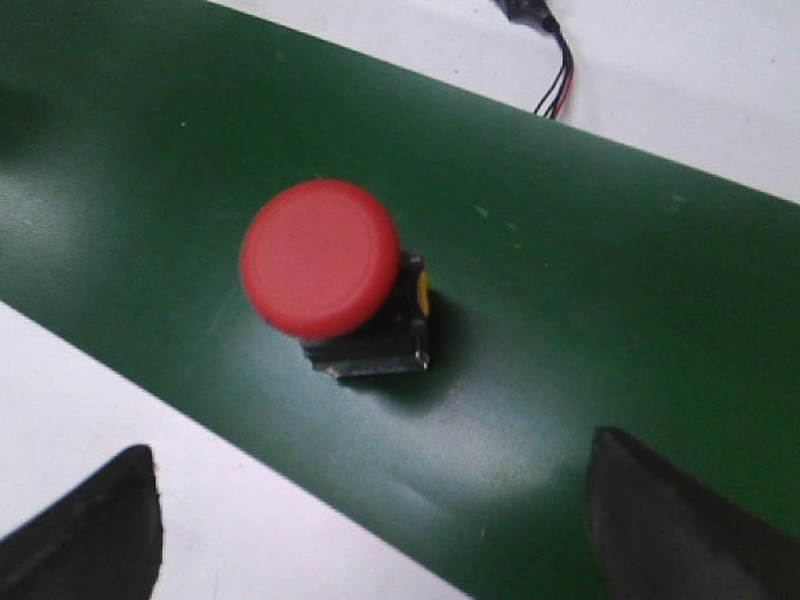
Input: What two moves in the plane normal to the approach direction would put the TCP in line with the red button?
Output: Before approaching the red button, the arm must first move 14 millimeters left and 30 millimeters up.
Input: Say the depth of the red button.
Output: The depth at the red button is 152 millimeters.
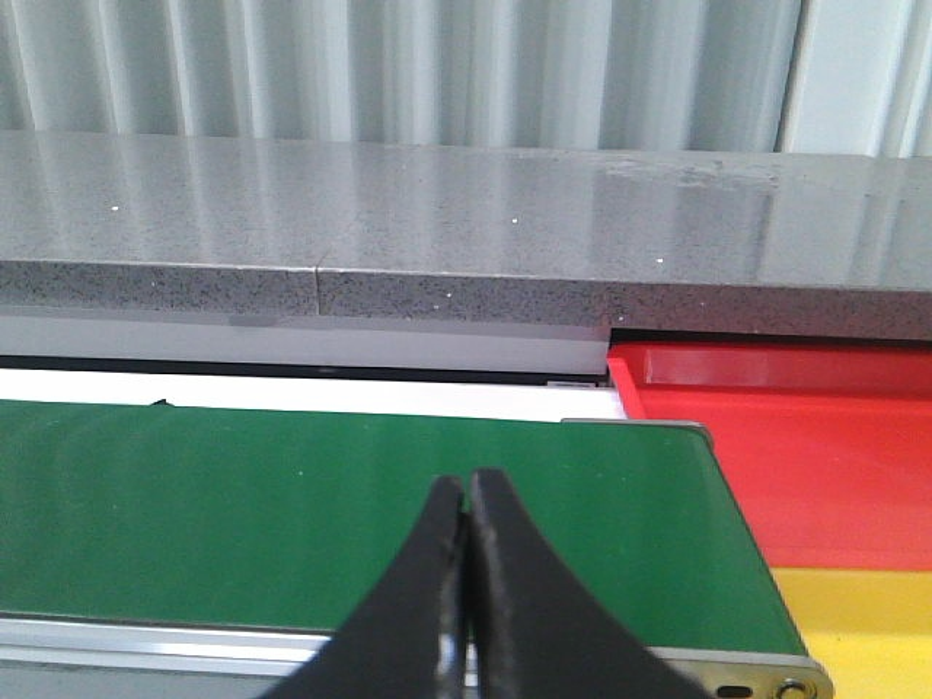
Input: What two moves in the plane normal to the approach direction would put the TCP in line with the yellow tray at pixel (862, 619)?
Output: Before approaching the yellow tray, the arm must first move 183 millimeters right and 173 millimeters down.
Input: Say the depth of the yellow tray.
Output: The depth at the yellow tray is 337 millimeters.
